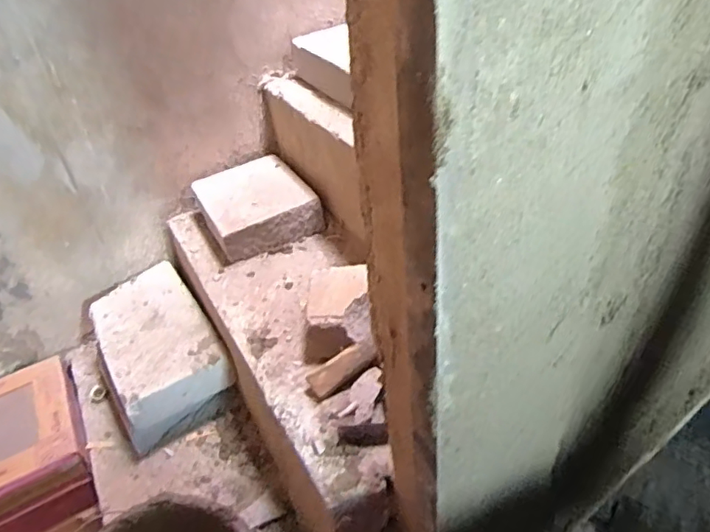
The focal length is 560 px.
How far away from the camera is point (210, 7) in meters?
1.05

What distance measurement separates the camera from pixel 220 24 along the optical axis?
1080 millimetres

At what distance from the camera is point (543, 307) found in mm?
418

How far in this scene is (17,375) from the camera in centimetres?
121.8

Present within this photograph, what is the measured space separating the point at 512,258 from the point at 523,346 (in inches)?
3.80

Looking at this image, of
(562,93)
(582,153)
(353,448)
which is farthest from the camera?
(353,448)

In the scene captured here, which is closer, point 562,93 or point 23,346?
point 562,93

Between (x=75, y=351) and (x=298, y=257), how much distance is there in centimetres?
62.3

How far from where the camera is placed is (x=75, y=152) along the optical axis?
1041 millimetres

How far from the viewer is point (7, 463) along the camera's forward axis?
1.04 metres

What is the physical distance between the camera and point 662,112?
40.3cm

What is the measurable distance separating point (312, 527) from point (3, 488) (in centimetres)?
58.4

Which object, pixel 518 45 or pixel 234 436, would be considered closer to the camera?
pixel 518 45

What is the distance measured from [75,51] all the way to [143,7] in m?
0.14

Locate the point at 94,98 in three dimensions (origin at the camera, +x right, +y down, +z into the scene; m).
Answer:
(-0.477, -0.306, 1.004)

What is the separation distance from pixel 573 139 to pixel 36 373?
1245 millimetres

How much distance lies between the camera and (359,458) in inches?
27.43

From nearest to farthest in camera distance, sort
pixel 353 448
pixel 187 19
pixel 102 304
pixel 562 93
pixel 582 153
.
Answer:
pixel 562 93 < pixel 582 153 < pixel 353 448 < pixel 187 19 < pixel 102 304

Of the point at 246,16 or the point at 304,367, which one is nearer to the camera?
the point at 304,367

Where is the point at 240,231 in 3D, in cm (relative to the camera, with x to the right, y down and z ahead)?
(-21.5, -6.4, 104.8)

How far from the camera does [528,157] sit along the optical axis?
0.32 m

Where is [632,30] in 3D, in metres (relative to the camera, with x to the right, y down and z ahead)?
(0.151, -0.128, 0.314)

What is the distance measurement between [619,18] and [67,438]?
44.33 inches
